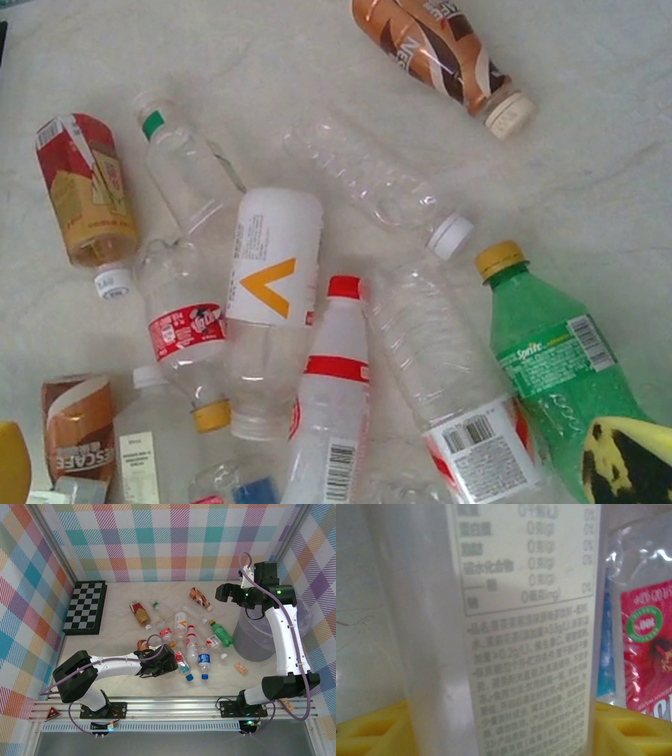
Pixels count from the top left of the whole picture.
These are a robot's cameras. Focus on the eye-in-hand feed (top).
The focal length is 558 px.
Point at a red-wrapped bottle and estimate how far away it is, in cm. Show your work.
Pixel: (83, 189)
Edge pixels: (66, 116), (118, 297)
Size in pixels = sqrt((118 - 66)^2 + (297 - 116)^2) = 188 px
Real size: about 18.0 cm
Depth = focal length * real size / size in pixels = 558 * 18.0 / 188 = 53.4 cm
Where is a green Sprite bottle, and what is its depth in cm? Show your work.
Pixel: (549, 366)
Edge pixels: (516, 389), (605, 339)
Size in pixels = sqrt((605 - 516)^2 + (389 - 339)^2) = 102 px
Real size: about 5.7 cm
Depth = focal length * real size / size in pixels = 558 * 5.7 / 102 = 31.2 cm
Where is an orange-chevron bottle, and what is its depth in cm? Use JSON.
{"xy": [274, 274], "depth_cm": 40.0}
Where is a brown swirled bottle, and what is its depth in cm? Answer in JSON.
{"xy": [436, 33], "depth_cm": 39.2}
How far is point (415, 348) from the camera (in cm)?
38.3
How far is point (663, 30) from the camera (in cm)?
37.7
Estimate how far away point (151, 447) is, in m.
0.43
